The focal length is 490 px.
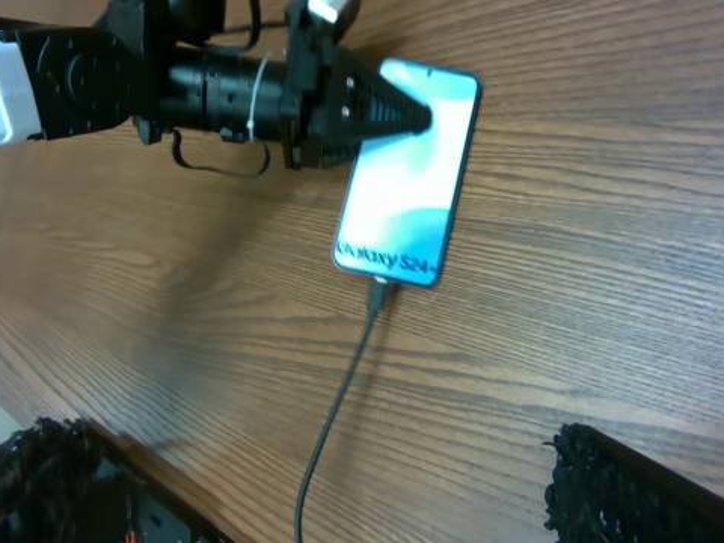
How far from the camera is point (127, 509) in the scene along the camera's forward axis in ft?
1.404

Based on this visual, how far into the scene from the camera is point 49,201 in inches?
27.60

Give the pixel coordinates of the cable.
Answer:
(311, 468)

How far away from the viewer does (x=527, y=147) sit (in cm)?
34.0

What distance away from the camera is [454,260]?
1.147 feet

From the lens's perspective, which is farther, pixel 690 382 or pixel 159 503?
pixel 159 503

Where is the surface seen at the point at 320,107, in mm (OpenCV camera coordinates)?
(-28, -108, 320)

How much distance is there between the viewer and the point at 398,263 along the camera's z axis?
1.149 feet

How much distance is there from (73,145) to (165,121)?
1.566 ft

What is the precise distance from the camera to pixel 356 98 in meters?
0.332

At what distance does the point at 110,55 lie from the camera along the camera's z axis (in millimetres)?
270

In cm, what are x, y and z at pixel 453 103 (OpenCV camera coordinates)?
(6.5, -12.1, 35.7)

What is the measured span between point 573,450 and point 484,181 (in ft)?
0.912

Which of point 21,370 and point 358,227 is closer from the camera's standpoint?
point 358,227

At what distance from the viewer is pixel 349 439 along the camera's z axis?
0.365 meters

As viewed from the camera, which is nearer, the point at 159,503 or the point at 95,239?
the point at 159,503

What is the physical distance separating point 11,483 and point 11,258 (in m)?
0.838

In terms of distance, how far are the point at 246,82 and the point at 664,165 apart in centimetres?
25.8
